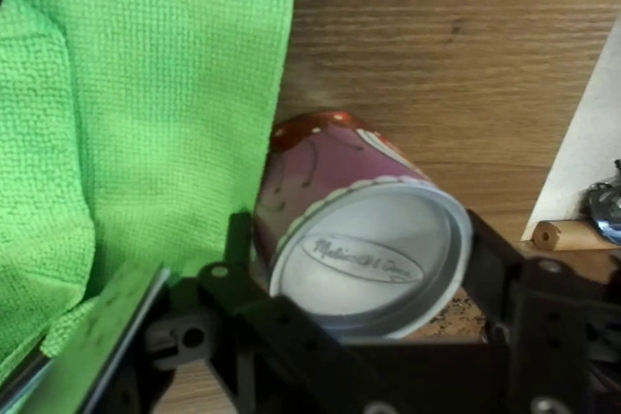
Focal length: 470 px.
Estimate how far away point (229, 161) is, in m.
0.17
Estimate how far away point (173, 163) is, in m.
0.17
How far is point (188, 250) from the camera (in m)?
0.19
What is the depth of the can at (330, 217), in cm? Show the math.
Actual size: about 7.8 cm
Endpoints: (264, 173), (452, 297)
Apparent size = sqrt((452 - 264)^2 + (297 - 173)^2) = 225 px
Depth = focal length * actual size / apparent size = 470 * 7.8 / 225 = 16.3 cm
